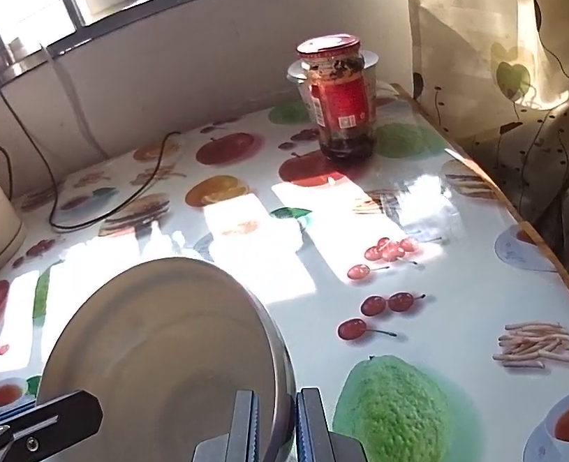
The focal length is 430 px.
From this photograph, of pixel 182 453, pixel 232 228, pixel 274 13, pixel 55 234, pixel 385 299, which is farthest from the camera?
pixel 274 13

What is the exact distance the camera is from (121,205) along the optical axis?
526 millimetres

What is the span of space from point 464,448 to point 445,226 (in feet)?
0.65

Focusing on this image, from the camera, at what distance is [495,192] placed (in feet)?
1.25

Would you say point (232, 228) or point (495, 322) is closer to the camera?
point (495, 322)

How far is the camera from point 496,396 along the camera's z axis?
0.743 ft

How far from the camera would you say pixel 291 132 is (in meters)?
0.57

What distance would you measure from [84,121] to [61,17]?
18.6cm

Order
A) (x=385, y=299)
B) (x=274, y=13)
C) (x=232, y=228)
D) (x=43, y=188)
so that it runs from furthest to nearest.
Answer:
(x=43, y=188) > (x=274, y=13) > (x=232, y=228) > (x=385, y=299)

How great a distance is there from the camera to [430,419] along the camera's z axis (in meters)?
0.23

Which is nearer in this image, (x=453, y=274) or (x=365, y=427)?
(x=365, y=427)

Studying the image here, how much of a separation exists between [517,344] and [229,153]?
1.403ft

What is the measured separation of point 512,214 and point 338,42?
0.24m

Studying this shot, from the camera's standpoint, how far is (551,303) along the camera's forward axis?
266 mm

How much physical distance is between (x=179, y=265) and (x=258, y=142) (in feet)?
1.45

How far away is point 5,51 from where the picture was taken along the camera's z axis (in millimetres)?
558

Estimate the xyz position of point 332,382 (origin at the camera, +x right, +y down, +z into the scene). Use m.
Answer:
(0.032, 0.098, 0.266)

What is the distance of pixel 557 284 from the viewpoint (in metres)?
0.28

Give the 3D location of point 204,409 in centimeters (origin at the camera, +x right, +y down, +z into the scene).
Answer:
(-2.9, 6.5, 14.5)

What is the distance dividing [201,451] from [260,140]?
20.49 inches

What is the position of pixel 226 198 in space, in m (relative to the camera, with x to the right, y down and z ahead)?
(-0.064, -0.037, 0.476)

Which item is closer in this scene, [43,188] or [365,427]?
[365,427]

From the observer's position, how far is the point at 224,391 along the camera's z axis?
143mm
